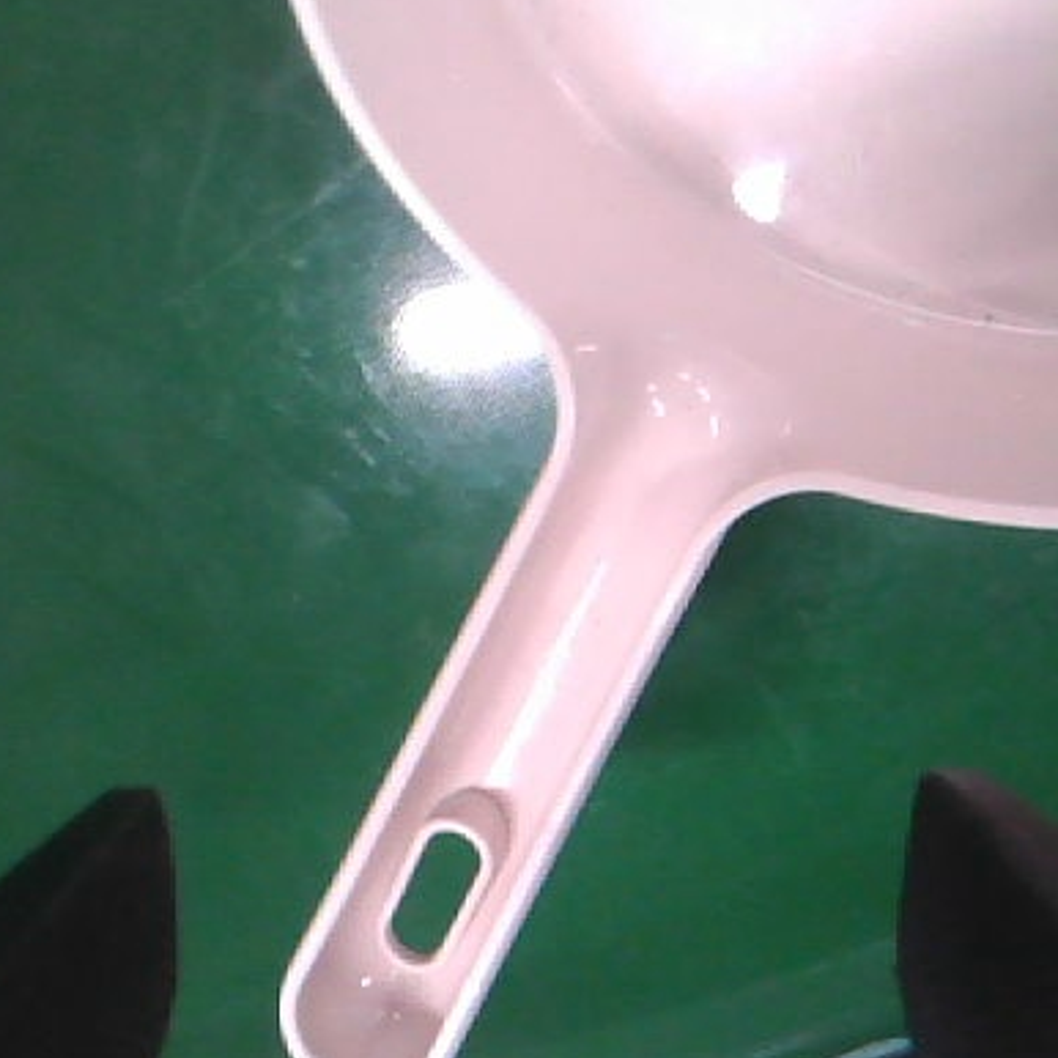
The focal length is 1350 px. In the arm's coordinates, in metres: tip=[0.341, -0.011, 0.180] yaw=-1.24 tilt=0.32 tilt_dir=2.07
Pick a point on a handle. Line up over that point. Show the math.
Handle: at (637, 497)
Spot straight below the gripper: (719, 505)
Offset right in the picture ≈ -0.014 m
Offset up in the picture ≈ -0.003 m
Picture right, in the arm's axes = (cos(yaw), sin(yaw)) = (cos(-1.24), sin(-1.24)) = (0.325, -0.946)
Picture up, in the arm's axes = (-sin(yaw), cos(yaw)) = (0.946, 0.325)
Move = offset right × picture right + offset up × picture up = -0.014 × (0.325, -0.946) + (-0.003) × (0.946, 0.325) = (-0.007, 0.012) m
Target = tip + move = (0.341, -0.011) + (-0.007, 0.012) = (0.334, 0.001) m
Length of the move = √((-0.007)² + 0.012²) = 0.014 m
Lined up already (within 0.02 m)? 0.014 < 0.02, so yes
